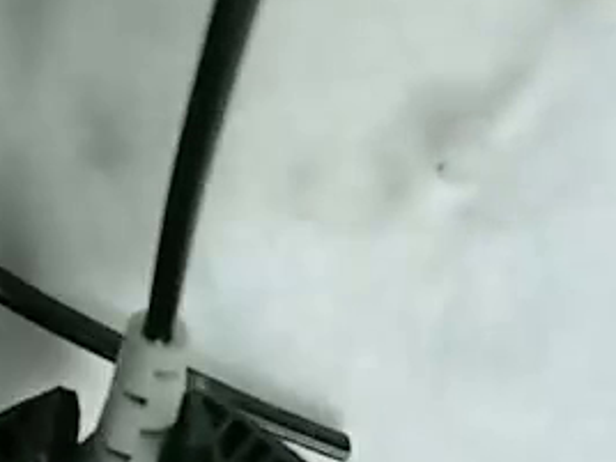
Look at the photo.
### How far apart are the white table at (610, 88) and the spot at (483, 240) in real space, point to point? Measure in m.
0.023 meters

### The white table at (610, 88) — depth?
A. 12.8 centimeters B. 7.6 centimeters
A

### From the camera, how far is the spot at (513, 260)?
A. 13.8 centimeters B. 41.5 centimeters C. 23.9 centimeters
A

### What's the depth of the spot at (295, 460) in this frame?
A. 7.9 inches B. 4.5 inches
B

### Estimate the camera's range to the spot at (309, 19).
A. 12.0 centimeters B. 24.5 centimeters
A

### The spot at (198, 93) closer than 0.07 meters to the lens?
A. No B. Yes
A

